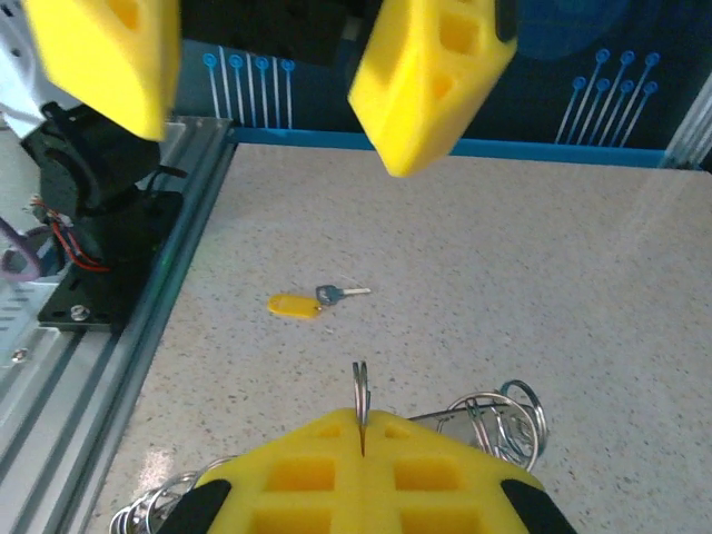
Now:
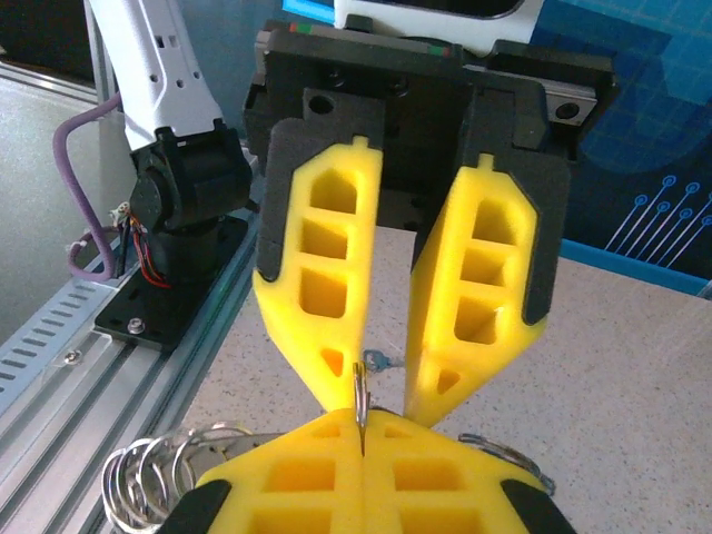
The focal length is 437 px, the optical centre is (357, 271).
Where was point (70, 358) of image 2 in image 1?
[18, 357]
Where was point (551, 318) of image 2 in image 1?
[504, 219]
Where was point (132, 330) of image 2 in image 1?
[77, 318]
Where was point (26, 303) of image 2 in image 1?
out of view
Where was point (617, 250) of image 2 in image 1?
[568, 141]
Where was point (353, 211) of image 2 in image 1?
moved
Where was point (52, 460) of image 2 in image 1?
[16, 451]
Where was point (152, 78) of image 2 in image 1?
[14, 52]
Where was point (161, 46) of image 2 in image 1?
[9, 14]
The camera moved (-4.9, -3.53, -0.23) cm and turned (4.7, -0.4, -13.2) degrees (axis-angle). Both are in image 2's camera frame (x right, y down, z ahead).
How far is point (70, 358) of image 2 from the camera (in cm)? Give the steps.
In image 1: (18, 357)
Lens distortion: small
Corrected for the turn = (18, 357) rotated by (-4.7, 0.4, 13.2) degrees = (4, 313)
Shift in x = 4 - 70 = -66 px
Pixels from centre = 4 - 357 = -353 px
Depth = (focal length × move right - pixels from centre × move ahead) / shift = (437 × (-4.9) - (-353) × (-0.23)) / (-66) = (-2141.3 - 81.19) / (-66) = -2222.49 / (-66) = 33.7 cm
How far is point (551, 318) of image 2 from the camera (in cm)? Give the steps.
In image 1: (504, 219)
Lens distortion: small
Corrected for the turn = (504, 219) rotated by (-4.7, 0.4, 13.2) degrees = (511, 290)
Shift in x = 511 - 551 = -40 px
Pixels from centre = 511 - 357 = 154 px
Depth = (focal length × move right - pixels from centre × move ahead) / shift = (437 × (-4.9) - 154 × (-0.23)) / (-40) = (-2141.3 - (-35.42)) / (-40) = -2105.88 / (-40) = 52.6 cm
